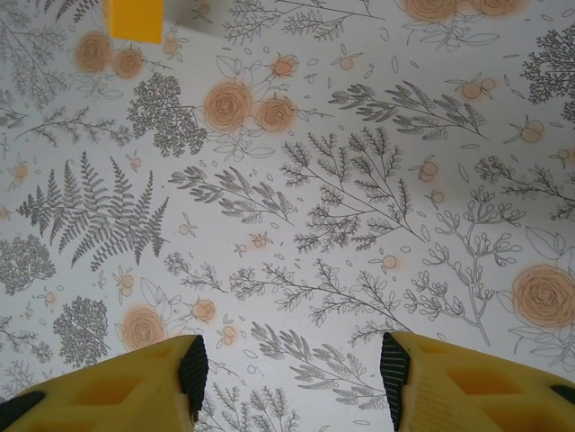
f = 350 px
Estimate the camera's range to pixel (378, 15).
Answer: It's roughly 0.26 meters from the lens.
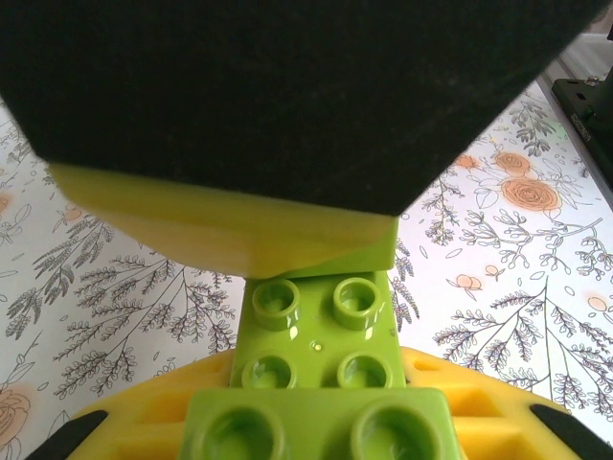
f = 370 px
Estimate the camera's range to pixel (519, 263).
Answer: It's roughly 0.22 meters from the lens.
